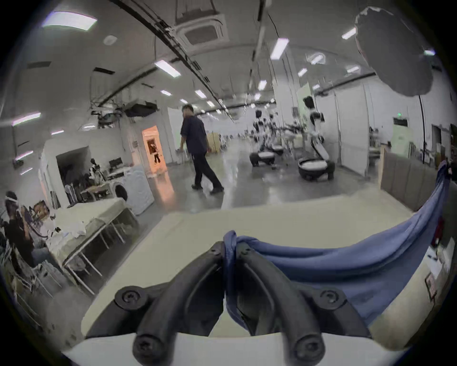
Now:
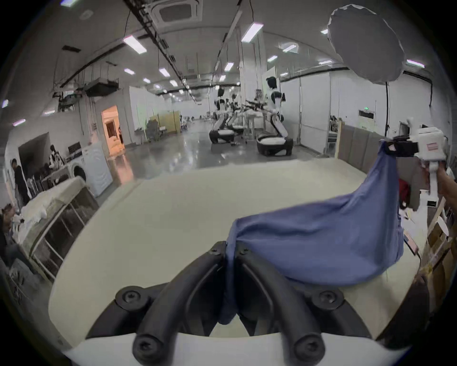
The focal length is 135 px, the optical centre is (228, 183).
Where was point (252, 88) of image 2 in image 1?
[288, 106]
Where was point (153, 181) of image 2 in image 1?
[198, 217]
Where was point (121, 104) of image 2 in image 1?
[161, 124]
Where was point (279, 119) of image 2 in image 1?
[319, 141]
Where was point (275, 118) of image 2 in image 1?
[316, 140]
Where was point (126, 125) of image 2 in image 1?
[167, 144]
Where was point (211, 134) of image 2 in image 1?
[251, 157]
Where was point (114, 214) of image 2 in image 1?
[159, 249]
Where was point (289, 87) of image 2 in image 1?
[324, 102]
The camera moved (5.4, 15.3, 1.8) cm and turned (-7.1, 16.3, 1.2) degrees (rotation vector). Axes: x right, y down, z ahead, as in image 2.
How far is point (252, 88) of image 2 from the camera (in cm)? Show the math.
Match in image 1: (288, 106)
Lens distortion: too large to triangulate
Estimated depth: about 464.2 cm
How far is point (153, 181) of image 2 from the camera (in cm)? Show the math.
Match in image 1: (198, 217)
Lens distortion: too large to triangulate
Estimated depth: about 86.2 cm
